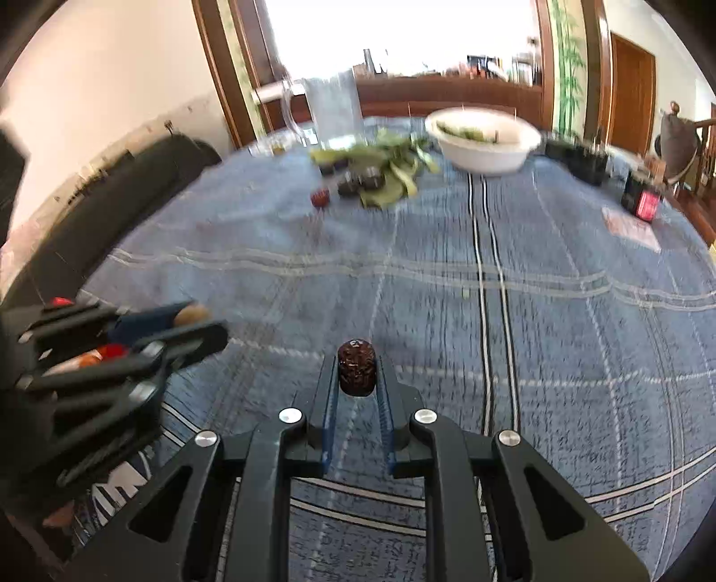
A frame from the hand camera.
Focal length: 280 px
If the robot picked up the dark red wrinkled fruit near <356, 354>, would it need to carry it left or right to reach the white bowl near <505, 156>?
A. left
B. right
B. right
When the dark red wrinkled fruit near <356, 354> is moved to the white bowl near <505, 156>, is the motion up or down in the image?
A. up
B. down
A. up
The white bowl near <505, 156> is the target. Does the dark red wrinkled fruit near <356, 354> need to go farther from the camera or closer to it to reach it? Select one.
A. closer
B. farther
B. farther
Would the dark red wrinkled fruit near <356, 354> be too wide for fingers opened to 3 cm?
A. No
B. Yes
A. No
